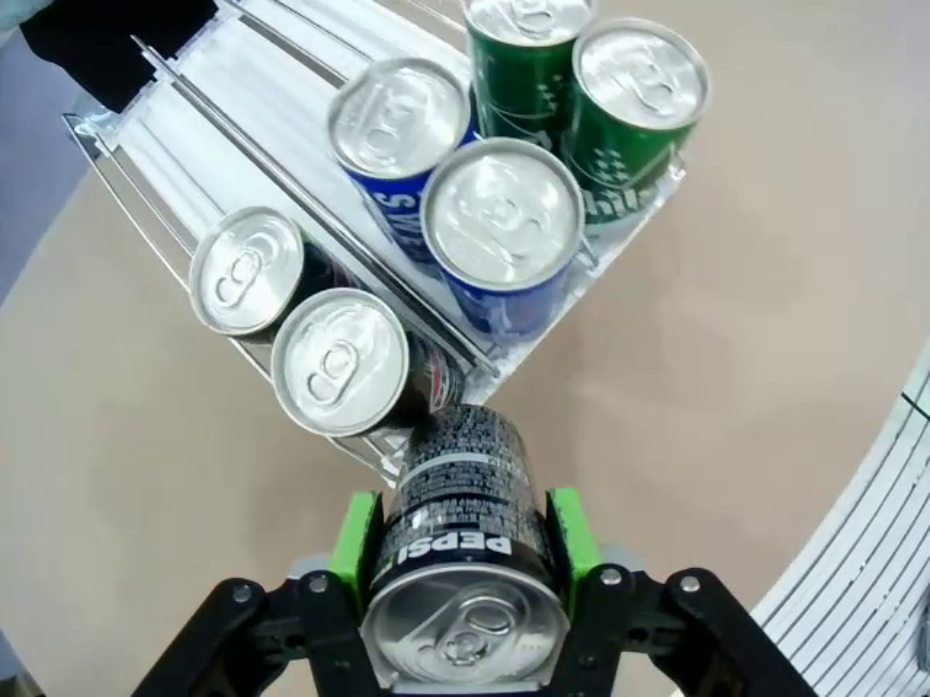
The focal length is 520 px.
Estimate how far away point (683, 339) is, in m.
0.293
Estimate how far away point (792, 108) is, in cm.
30.1
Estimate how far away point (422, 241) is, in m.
0.223
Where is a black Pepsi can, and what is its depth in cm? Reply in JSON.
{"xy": [461, 558], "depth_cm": 10.2}
